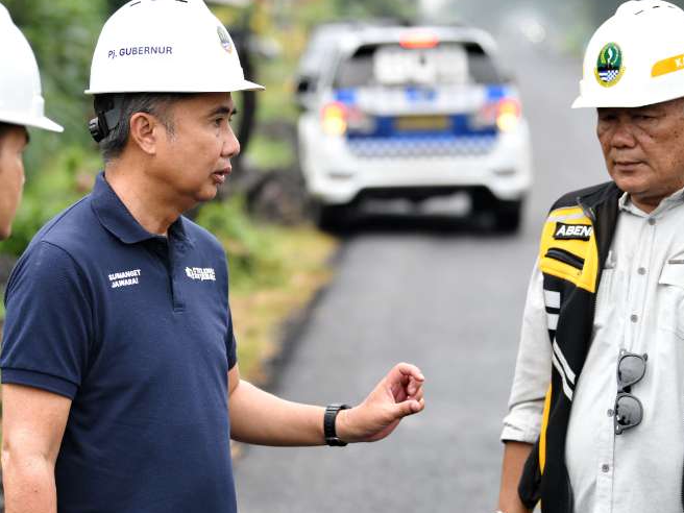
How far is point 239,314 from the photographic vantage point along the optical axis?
12.1 m

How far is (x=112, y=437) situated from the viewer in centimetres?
329

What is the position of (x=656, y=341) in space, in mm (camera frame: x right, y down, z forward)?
(708, 191, 3543)

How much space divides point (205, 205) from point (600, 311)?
10.1m

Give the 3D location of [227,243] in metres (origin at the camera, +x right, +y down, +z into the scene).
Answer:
(-0.98, -0.11, 13.55)

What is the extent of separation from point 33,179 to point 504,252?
178 inches

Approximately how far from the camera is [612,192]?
3.80m

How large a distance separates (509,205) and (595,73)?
12.4 meters

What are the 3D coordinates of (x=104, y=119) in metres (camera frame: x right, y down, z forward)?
(-0.54, -0.31, 3.60)

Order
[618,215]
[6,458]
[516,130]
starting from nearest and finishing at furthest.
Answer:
[6,458] < [618,215] < [516,130]

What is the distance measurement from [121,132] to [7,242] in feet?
22.6

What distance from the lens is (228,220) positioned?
13.8 meters

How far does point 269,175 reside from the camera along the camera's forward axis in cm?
1786

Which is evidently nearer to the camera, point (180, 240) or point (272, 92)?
point (180, 240)

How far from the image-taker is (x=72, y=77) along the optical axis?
1671cm

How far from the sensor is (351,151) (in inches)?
614

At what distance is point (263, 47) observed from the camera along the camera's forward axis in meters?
27.0

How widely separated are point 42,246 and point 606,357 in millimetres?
1295

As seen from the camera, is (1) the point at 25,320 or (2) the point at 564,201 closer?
(1) the point at 25,320

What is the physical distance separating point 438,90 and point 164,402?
1249cm

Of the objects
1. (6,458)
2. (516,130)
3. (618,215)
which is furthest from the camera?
(516,130)

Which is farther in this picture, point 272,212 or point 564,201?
point 272,212

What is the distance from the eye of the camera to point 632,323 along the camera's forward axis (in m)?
3.59
